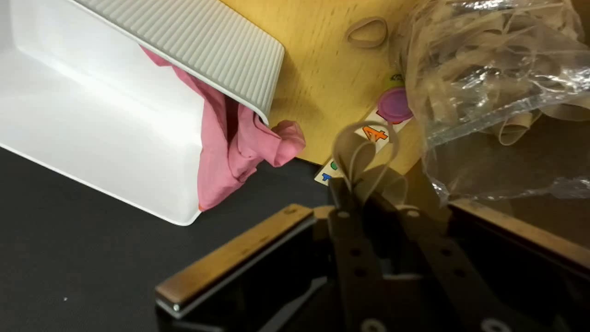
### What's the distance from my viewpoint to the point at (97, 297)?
The point at (97, 297) sits about 0.443m away.

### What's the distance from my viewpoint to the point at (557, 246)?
The point at (557, 246) sits about 0.099m away.

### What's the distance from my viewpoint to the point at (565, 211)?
The point at (565, 211) sits about 0.282m away.

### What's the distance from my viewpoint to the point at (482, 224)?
The point at (482, 224) sits about 0.118m away.

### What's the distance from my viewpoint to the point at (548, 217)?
The point at (548, 217) sits about 0.291m away.

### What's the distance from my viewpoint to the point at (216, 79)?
The point at (216, 79) sits about 0.330m away.

